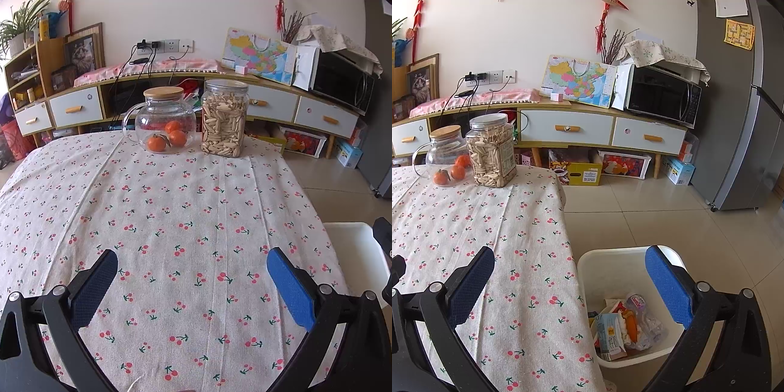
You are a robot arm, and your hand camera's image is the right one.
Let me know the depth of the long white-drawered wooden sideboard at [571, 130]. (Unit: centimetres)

90.1

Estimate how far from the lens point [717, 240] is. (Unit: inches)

31.2

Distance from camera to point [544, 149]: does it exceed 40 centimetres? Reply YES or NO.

YES

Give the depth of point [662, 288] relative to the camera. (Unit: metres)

0.085

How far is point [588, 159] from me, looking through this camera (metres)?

1.138

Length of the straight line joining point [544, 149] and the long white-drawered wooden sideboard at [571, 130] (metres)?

0.196

